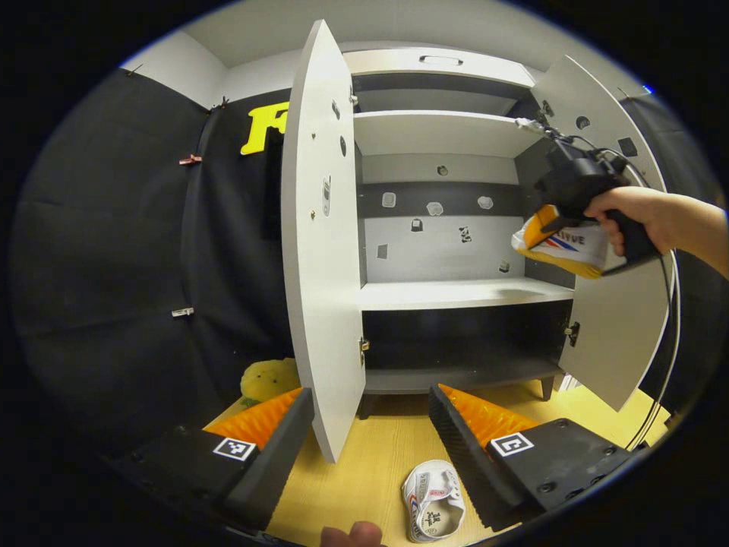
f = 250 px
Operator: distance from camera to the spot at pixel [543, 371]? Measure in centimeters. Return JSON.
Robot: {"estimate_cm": 38.6}
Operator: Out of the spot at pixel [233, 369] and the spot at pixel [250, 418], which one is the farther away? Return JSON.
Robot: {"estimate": "spot at pixel [233, 369]"}
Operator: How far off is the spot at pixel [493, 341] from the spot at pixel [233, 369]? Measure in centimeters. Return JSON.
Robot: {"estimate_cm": 101.3}
